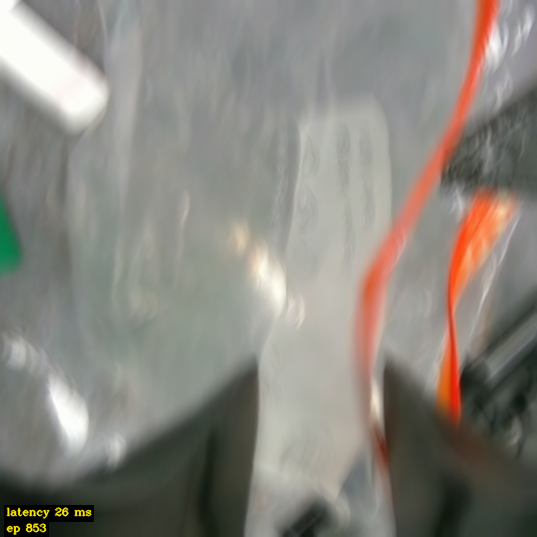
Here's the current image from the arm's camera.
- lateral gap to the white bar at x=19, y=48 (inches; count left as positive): 6.1
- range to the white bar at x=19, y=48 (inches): 10.4
